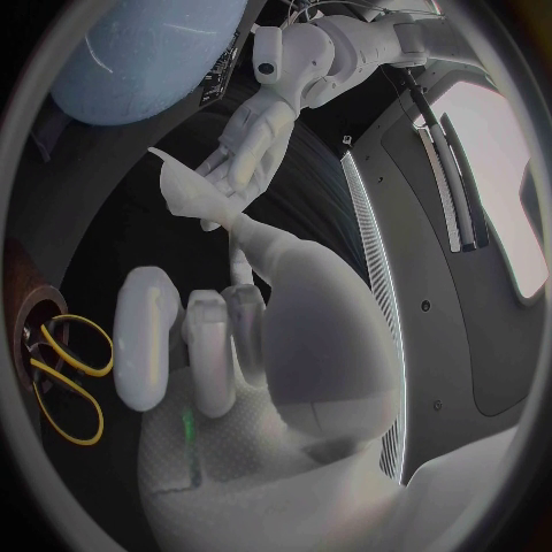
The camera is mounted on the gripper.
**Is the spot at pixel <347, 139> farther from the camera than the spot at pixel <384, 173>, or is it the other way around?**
the spot at pixel <347, 139>

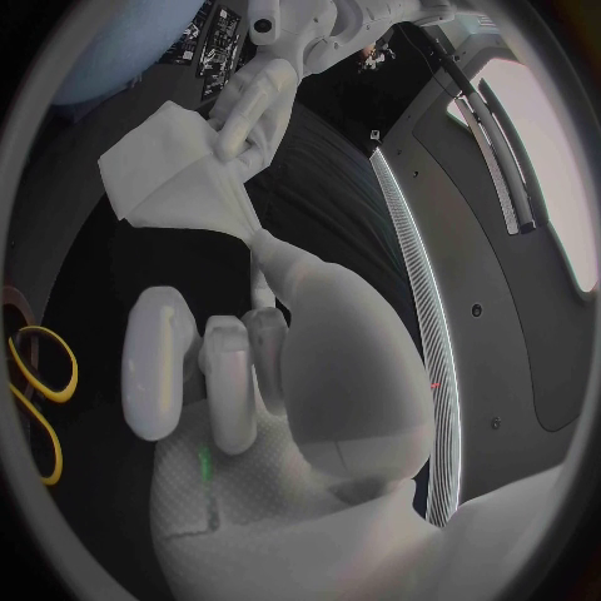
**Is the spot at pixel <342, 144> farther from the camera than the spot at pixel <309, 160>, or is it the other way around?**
the spot at pixel <342, 144>

